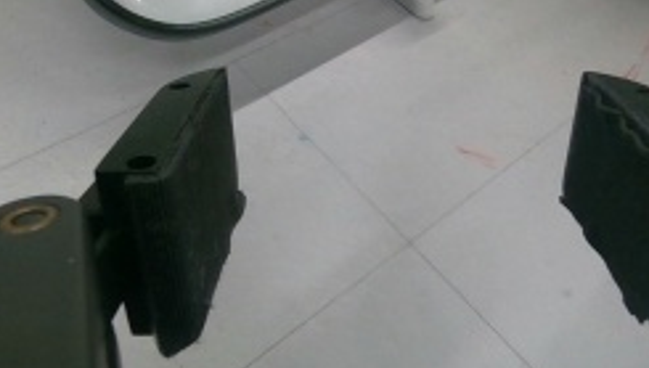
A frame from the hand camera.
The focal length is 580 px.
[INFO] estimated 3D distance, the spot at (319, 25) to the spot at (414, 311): 0.120 metres.
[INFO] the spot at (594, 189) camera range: 0.099 metres.
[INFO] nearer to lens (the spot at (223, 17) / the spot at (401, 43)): The spot at (223, 17).
